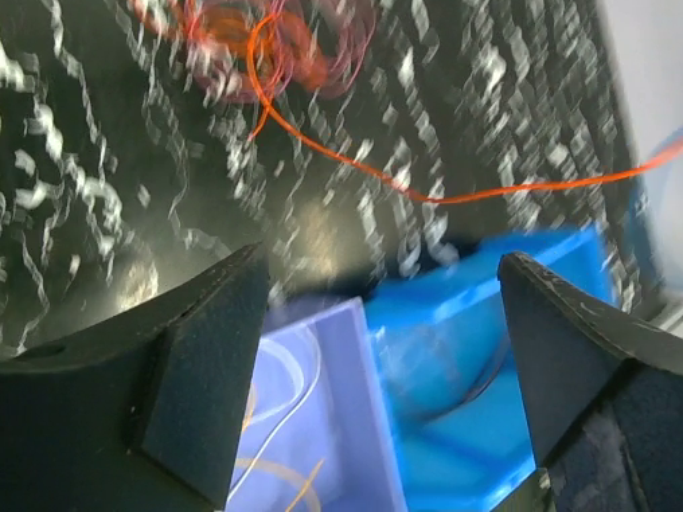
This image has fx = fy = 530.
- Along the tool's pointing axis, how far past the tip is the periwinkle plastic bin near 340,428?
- 45 millimeters
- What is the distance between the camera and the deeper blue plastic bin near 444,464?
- 408 millimeters
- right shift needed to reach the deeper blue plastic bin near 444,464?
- yes
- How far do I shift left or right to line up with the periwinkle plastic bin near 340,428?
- 41 millimeters to the left
